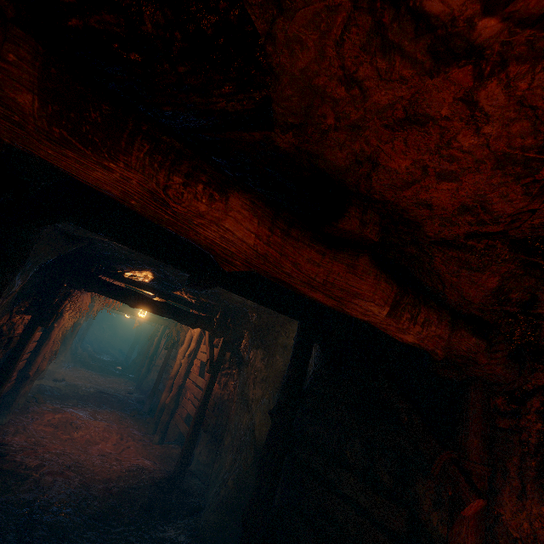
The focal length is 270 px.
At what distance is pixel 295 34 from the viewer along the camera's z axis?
44.9 inches

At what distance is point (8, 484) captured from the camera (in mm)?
4895

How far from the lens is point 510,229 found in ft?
5.74

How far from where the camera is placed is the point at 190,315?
277 inches

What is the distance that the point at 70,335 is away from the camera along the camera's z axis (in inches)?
546

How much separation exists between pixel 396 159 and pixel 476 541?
113 inches

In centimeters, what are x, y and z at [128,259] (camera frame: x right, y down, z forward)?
(-318, -27, 604)

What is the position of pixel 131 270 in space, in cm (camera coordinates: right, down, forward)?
(-349, -3, 674)

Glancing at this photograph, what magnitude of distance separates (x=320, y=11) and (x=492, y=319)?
2.47m

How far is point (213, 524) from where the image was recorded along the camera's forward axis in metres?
4.94

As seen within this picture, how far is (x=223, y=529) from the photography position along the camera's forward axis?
15.9 ft

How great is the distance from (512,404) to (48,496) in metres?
7.19

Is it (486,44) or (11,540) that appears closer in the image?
(486,44)

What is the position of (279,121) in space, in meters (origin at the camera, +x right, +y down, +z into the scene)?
(0.04, -0.84, 1.52)

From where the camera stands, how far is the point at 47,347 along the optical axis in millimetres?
7727

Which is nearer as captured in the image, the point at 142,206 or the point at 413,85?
the point at 142,206

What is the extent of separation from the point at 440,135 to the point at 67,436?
10335mm

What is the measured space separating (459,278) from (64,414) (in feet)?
36.4

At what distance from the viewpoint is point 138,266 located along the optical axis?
6320 mm

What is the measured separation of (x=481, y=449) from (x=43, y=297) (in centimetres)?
759

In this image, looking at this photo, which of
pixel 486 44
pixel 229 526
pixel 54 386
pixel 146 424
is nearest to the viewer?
pixel 486 44

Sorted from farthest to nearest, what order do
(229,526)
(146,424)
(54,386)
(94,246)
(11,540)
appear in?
(54,386) → (146,424) → (94,246) → (229,526) → (11,540)

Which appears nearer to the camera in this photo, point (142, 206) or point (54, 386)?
point (142, 206)
